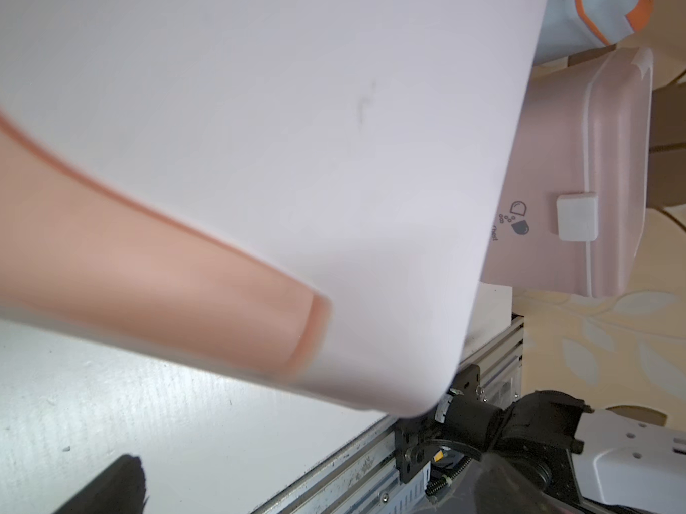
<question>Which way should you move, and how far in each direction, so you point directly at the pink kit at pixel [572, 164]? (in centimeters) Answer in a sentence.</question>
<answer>Move 24.5 centimeters right and 3.8 centimeters up.</answer>
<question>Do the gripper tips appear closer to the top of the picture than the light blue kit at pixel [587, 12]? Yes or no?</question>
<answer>No.</answer>
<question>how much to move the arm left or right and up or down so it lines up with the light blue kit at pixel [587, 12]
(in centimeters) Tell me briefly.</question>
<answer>Approximately 20.8 centimeters right and 14.3 centimeters up.</answer>
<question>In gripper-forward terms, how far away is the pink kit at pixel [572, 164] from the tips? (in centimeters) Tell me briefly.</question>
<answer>26.4 centimeters more.</answer>
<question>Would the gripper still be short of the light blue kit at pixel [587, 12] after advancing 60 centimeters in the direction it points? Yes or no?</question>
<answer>no</answer>
